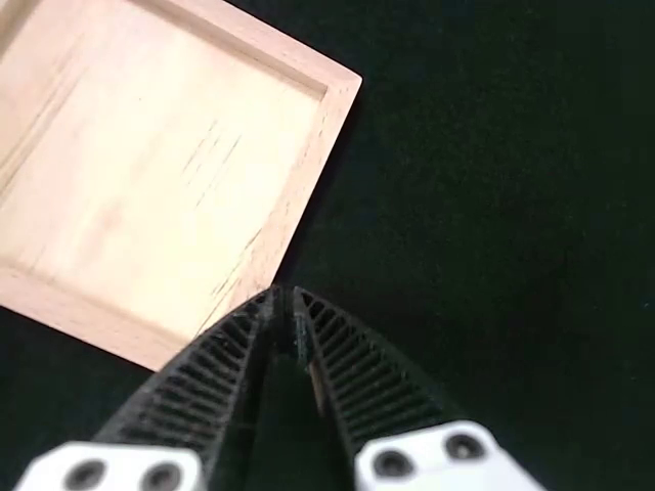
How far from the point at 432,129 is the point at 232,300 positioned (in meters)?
0.099

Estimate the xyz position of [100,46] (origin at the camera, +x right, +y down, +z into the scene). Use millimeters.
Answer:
(-74, -64, 156)

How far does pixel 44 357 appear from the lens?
139 mm

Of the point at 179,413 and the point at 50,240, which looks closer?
the point at 179,413

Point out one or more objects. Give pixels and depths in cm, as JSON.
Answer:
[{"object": "tray", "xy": [316, 153], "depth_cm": 16.5}]

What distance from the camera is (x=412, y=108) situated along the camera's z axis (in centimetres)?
17.9

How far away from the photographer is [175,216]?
0.153 meters

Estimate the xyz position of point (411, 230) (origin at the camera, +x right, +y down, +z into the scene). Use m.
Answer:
(0.033, -0.003, 0.172)

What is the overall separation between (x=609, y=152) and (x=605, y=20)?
0.207ft

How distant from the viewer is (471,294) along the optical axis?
0.173 meters

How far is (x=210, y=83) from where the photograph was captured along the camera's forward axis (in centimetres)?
16.3

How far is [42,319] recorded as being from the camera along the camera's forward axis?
0.138 m

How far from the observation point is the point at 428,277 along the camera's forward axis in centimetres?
17.0

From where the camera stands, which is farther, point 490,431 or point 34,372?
point 490,431

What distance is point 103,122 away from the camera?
0.501 feet

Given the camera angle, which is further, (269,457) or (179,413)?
(269,457)
